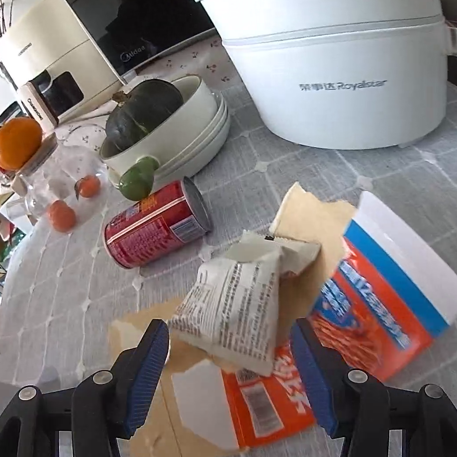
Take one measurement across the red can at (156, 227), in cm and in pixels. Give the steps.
Real size ~ 4.7 cm
Edge pixels: (142, 200), (169, 252)
Size in pixels = sqrt((169 - 142)**2 + (252 - 200)**2) = 59 px
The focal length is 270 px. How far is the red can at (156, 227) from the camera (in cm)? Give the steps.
Depth = focal length * real size / size in pixels = 270 * 4.7 / 59 = 21.5 cm
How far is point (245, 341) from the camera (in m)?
0.140
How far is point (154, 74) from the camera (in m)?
0.363
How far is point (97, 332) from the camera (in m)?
0.218
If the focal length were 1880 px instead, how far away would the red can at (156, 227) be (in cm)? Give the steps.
Depth = focal length * real size / size in pixels = 1880 * 4.7 / 59 = 149.8 cm
